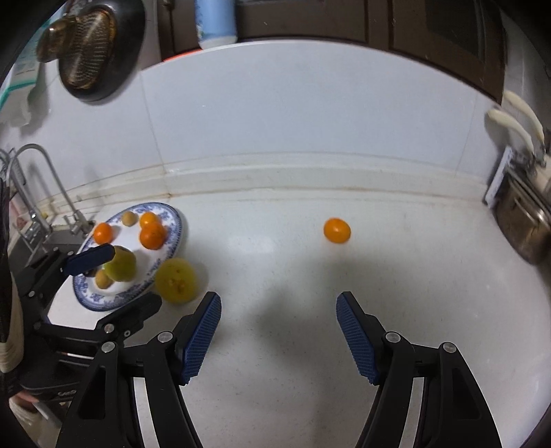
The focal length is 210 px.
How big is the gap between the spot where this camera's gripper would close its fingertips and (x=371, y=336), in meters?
0.066

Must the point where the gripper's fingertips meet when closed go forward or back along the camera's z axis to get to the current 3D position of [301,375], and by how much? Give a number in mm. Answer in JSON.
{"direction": "forward", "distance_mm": 30}

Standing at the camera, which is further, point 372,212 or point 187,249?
point 372,212

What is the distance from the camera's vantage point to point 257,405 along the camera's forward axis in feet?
0.459

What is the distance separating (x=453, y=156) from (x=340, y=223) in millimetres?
303

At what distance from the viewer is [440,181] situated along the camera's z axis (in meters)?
0.317

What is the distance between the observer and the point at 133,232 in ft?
0.963

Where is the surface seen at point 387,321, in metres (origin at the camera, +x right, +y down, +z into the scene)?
(0.113, 0.088, 0.188)

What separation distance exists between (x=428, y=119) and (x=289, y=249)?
1.051 feet

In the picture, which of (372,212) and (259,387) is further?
(372,212)

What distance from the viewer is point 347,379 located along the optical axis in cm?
15.2

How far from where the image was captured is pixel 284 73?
230 mm

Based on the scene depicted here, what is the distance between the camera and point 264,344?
7.16 inches

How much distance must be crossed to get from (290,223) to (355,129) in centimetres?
18.1

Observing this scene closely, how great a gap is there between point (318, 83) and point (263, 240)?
23.4cm

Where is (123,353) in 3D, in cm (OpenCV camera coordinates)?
(-6.4, 4.8, 6.0)

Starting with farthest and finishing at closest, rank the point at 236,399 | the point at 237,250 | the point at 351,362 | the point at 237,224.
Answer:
1. the point at 237,224
2. the point at 237,250
3. the point at 351,362
4. the point at 236,399

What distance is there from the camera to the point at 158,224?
26.2cm

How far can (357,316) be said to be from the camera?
88 mm

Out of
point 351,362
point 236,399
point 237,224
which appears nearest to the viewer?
point 236,399

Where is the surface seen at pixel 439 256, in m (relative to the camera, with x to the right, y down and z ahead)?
(0.230, 0.028, 0.240)

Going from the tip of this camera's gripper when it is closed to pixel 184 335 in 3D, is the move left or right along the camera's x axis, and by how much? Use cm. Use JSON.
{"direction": "left", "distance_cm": 3.9}

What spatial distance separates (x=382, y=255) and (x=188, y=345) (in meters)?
0.247

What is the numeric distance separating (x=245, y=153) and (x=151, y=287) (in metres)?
0.244

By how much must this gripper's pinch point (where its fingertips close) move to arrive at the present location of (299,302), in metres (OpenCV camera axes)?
(0.021, 0.031, 0.083)

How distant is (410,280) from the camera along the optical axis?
220mm

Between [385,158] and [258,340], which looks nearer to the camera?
[258,340]
